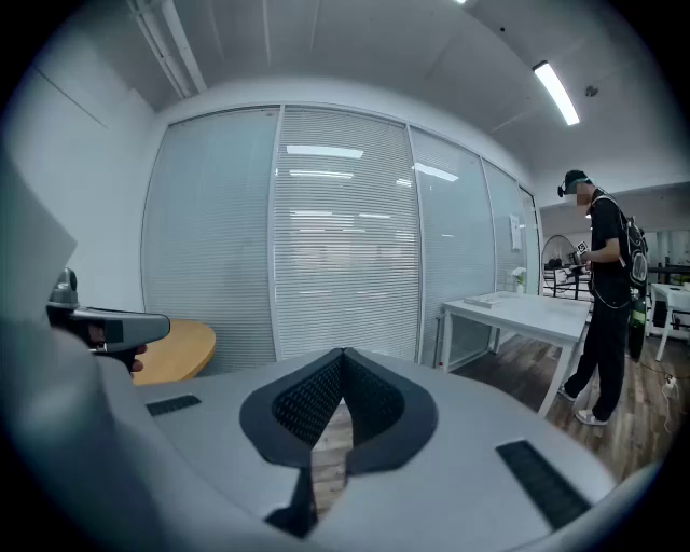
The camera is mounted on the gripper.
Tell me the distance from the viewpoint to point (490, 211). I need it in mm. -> Maybe 1409 millimetres.
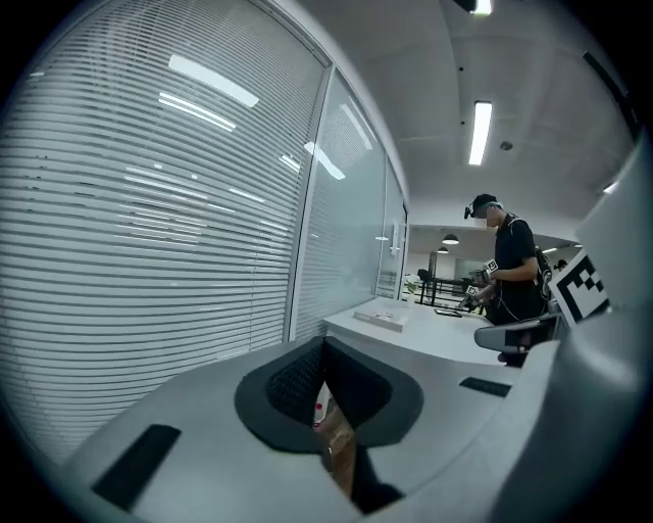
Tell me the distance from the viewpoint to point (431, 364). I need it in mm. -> Maybe 441 millimetres.
